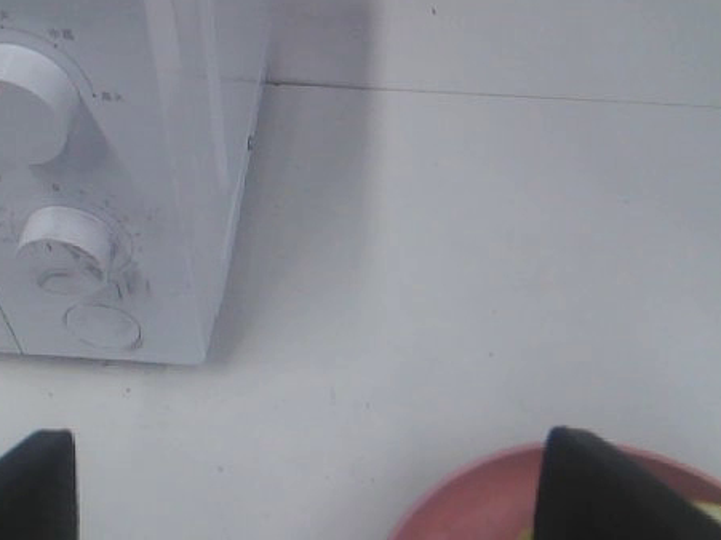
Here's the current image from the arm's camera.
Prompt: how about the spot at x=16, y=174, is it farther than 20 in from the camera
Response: Nope

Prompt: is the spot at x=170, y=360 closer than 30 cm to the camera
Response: Nope

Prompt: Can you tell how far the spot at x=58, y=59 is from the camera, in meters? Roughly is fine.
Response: 0.26

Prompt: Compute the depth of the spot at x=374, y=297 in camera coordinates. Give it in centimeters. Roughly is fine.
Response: 45

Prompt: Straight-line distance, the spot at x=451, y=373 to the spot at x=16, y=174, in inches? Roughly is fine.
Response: 9

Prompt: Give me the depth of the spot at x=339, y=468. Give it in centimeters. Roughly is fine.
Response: 38

